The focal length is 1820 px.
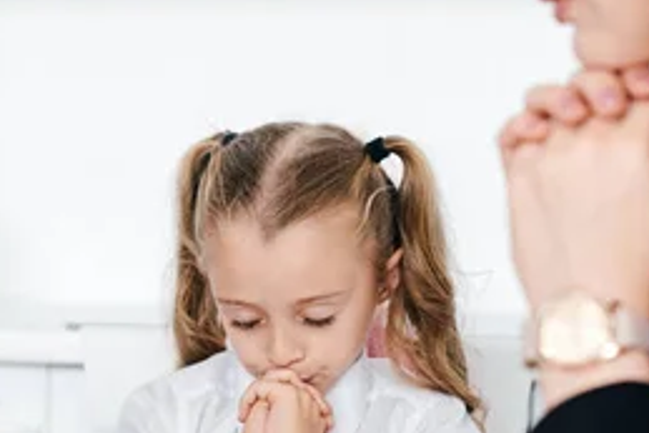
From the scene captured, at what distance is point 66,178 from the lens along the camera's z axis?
3475 mm

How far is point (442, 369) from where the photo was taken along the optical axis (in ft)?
7.28

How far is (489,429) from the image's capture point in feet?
8.45

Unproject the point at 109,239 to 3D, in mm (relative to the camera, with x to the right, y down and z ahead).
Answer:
(-410, 43, 3457)

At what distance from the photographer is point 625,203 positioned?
1080 mm

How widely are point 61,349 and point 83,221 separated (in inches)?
24.7

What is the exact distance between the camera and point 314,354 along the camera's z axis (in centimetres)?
208

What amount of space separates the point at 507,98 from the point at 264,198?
1.34 meters

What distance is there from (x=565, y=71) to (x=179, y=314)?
1246mm

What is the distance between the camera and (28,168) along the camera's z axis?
3.49m

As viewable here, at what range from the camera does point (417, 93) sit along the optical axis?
336 cm

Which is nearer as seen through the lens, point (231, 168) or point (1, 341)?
point (231, 168)

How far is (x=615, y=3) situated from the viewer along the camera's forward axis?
1.07 metres

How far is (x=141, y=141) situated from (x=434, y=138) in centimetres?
56

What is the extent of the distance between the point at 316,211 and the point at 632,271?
104 centimetres

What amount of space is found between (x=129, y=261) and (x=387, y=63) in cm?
61

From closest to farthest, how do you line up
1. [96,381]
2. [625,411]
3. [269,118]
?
[625,411]
[96,381]
[269,118]

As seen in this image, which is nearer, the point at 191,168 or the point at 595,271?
the point at 595,271

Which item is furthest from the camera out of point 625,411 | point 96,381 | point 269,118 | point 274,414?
point 269,118

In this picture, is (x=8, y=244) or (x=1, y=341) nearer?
(x=1, y=341)

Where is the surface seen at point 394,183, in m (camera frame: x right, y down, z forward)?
(0.09, -0.04, 2.26)

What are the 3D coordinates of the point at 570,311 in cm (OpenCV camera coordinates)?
(14, 5, 104)

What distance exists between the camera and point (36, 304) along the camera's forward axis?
11.1ft
